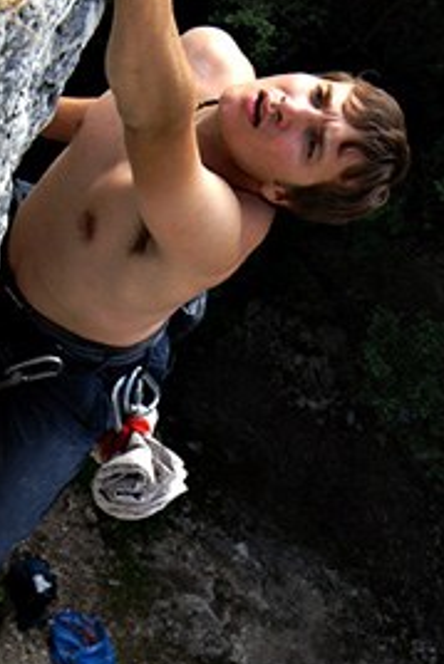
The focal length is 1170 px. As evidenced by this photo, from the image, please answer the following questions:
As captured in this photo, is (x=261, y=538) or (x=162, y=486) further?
(x=261, y=538)

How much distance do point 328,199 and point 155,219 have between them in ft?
1.71

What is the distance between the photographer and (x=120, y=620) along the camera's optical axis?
334 inches

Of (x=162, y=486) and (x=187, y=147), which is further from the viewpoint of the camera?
(x=162, y=486)

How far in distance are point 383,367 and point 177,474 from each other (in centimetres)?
531

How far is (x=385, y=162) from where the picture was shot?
3136 mm

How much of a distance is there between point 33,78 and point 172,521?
20.8 feet

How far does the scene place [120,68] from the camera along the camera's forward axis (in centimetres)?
253

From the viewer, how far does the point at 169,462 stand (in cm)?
387

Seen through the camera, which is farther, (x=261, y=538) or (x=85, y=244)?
(x=261, y=538)

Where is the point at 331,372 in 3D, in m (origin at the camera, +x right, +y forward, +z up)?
(0.92, 9.89, -0.35)

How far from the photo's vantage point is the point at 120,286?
3.35 m

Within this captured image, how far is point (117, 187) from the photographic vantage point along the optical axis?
3.24 m

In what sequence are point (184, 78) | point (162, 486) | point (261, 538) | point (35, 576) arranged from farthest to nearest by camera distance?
point (261, 538)
point (35, 576)
point (162, 486)
point (184, 78)

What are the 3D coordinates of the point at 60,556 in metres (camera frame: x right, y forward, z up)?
(-1.17, 8.44, -1.63)

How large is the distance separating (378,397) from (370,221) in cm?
136

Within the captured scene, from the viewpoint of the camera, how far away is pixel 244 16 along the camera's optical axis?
7677 millimetres

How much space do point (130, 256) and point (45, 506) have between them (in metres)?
1.17

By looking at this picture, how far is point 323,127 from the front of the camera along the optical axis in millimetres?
3095

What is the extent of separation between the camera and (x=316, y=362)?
9854 mm

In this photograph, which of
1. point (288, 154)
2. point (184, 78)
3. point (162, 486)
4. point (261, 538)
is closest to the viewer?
point (184, 78)

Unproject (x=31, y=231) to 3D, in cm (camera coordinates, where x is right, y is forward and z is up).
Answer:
(-58, 364, 30)

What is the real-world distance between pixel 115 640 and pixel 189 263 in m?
5.85
